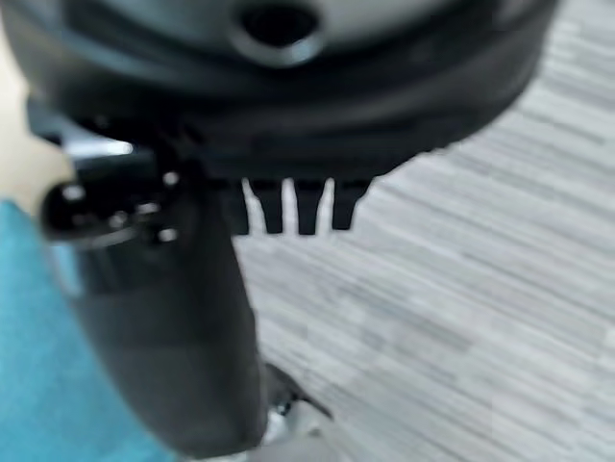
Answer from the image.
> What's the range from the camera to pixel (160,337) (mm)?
about 69 millimeters
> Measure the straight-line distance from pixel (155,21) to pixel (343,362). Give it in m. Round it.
about 0.74 meters
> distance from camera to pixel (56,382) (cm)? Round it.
about 31 centimeters
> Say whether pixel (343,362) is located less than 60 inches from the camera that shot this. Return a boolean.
true
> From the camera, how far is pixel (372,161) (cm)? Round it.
about 7 centimeters
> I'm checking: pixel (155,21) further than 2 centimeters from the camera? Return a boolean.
true
